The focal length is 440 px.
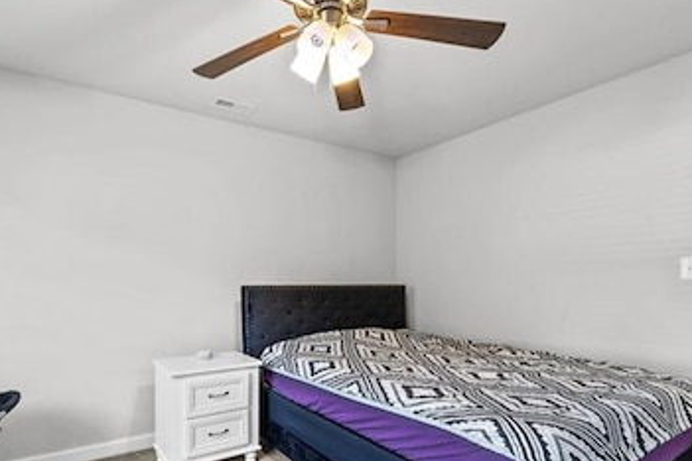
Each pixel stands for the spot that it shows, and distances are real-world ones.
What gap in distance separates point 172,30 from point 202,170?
113cm

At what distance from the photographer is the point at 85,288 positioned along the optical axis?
2.65m

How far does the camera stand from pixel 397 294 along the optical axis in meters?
4.06

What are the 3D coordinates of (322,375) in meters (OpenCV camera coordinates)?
(-0.14, 0.82, 2.31)

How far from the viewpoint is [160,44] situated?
94.3 inches

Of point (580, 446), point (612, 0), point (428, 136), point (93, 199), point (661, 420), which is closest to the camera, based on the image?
point (580, 446)

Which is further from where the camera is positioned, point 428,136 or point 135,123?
point 428,136

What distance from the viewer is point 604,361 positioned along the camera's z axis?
2743 mm

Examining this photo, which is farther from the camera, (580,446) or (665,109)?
(665,109)

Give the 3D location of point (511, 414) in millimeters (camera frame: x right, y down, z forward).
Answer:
(578, 671, 1532)

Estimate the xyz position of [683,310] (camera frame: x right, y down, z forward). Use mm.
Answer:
(1806, 472, 2513)

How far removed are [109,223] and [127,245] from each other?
17 centimetres

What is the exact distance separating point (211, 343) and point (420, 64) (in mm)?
2304

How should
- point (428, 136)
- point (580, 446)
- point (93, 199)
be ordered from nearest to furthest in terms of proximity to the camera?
point (580, 446) → point (93, 199) → point (428, 136)

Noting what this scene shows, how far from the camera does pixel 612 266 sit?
2837 mm

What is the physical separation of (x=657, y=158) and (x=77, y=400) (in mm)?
3757

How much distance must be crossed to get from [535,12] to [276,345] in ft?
7.70

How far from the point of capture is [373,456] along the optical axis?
6.05ft

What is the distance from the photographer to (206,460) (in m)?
2.39

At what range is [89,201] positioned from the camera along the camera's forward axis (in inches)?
108

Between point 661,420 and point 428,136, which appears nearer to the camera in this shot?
point 661,420

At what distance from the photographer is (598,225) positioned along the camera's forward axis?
294 centimetres

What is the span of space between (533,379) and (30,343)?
111 inches
